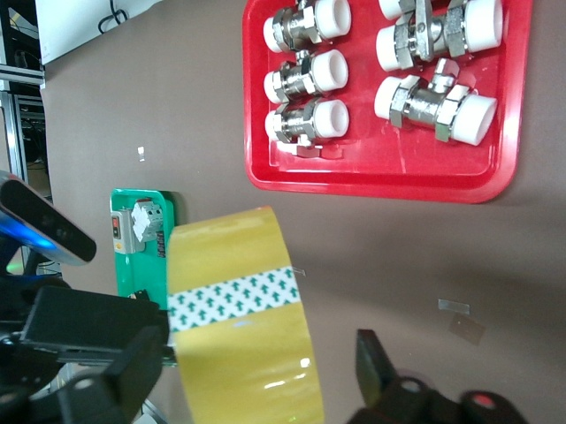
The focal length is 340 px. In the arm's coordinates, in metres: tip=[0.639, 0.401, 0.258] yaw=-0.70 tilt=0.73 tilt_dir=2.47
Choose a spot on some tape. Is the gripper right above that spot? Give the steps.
Tape: pixel (239, 354)
Spot straight below the gripper: (262, 337)
Gap right in the picture ≈ 0.004 m
Gap up in the picture ≈ 0.001 m
Picture right, in the arm's axes = (cos(yaw), sin(yaw)) = (cos(-0.70), sin(-0.70)) = (0.765, -0.644)
Picture up, in the arm's axes = (-sin(yaw), cos(yaw)) = (0.644, 0.765)
Move = gap right × picture right + gap up × picture up = 0.004 × (0.765, -0.644) + 0.001 × (0.644, 0.765) = (0.004, -0.002) m
Target = tip + move = (0.639, 0.401) + (0.004, -0.002) = (0.643, 0.399) m
Length of the move = √(0.004² + (-0.002)²) = 0.004 m
Lined up (within 0.02 m)? 0.004 < 0.02, so yes
